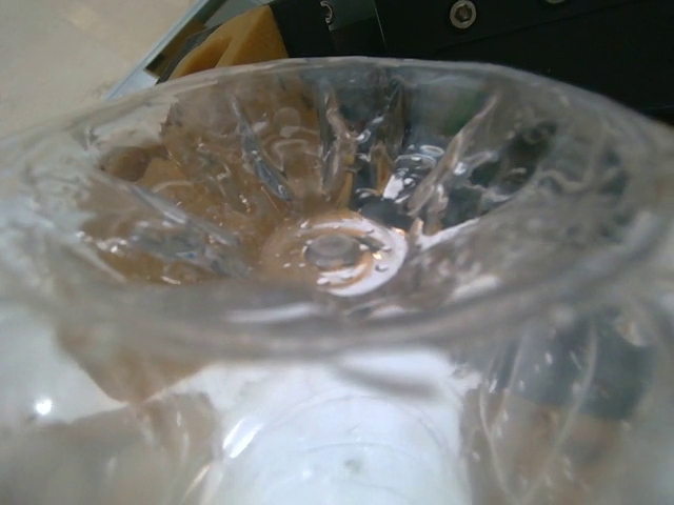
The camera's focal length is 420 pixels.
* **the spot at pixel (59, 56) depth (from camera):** 19 inches
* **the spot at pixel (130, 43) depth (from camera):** 24 inches
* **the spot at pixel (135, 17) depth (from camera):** 23 inches
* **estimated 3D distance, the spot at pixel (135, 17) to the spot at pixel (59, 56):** 6 inches
